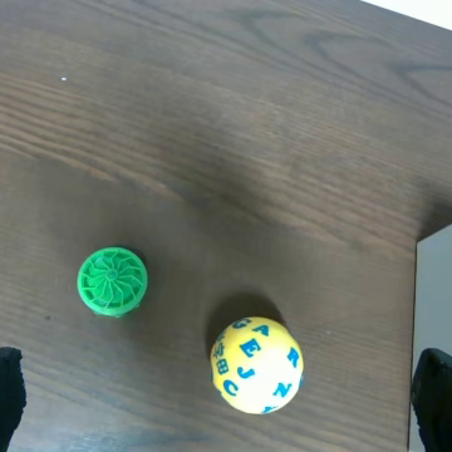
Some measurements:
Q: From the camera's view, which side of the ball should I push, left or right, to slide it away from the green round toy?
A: Left
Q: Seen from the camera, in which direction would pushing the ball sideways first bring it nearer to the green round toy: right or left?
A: Left
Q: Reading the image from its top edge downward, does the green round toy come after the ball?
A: No
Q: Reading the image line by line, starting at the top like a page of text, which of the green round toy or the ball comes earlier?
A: The green round toy
